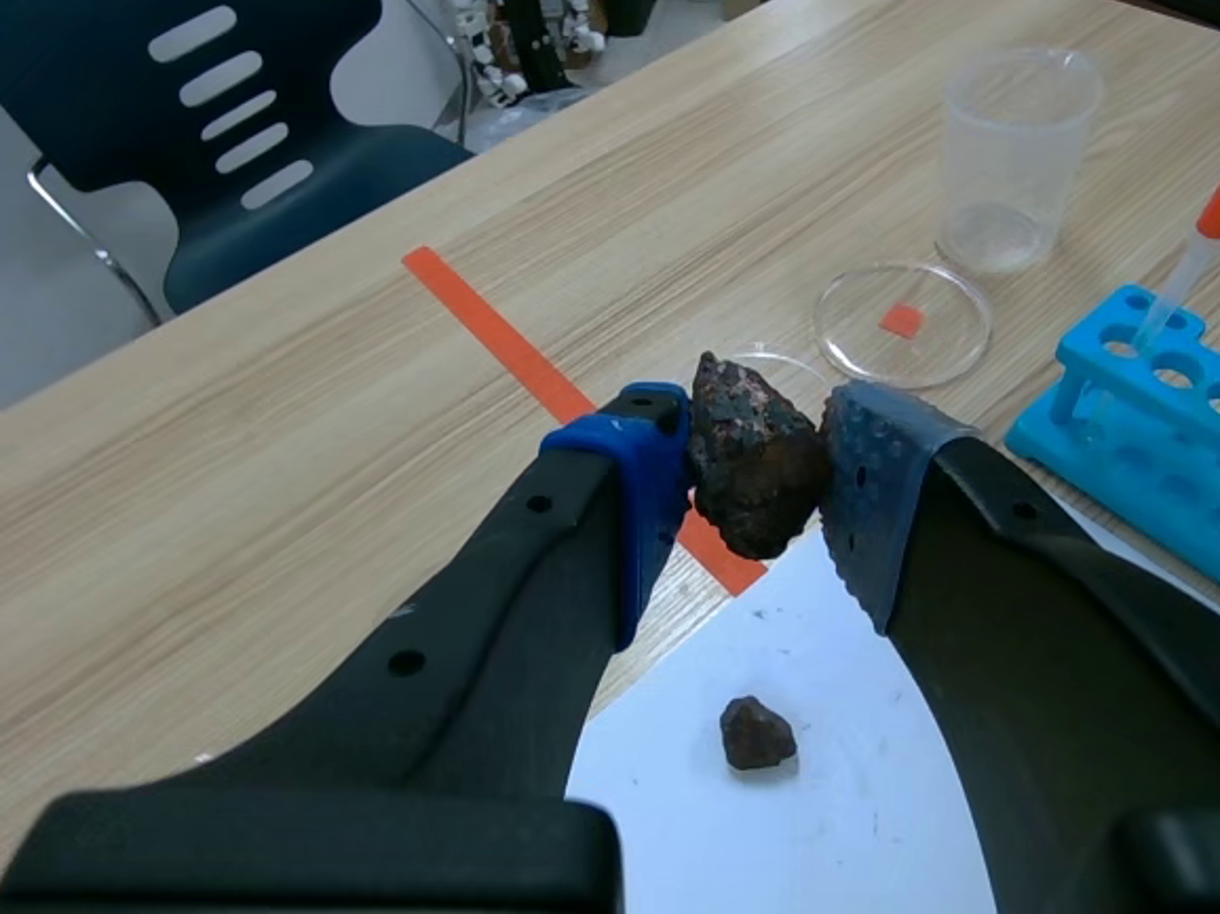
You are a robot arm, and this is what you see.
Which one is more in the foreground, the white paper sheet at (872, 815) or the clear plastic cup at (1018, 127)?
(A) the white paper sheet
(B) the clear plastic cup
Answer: (A)
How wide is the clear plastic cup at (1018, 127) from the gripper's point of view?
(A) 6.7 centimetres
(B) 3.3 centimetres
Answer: (A)
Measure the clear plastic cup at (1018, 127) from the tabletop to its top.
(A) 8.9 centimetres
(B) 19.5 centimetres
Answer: (A)
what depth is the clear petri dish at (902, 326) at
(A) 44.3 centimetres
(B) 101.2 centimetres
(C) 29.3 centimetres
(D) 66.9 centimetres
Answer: (A)
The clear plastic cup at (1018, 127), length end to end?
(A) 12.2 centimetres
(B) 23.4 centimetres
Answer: (A)
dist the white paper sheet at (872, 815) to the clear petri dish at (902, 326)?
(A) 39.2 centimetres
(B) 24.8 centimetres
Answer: (B)
